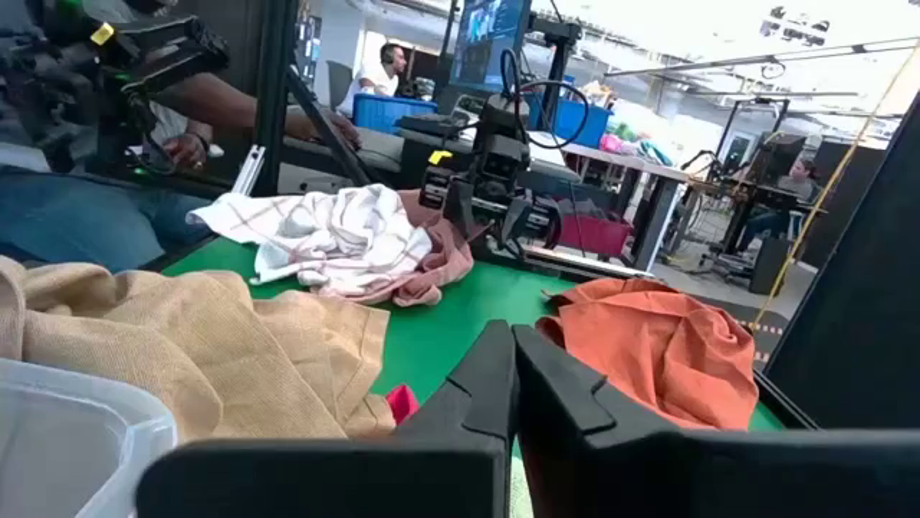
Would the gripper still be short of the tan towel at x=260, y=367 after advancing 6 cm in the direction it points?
Yep.
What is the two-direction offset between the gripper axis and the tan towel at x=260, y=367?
10.5 cm left, then 6.6 cm down.
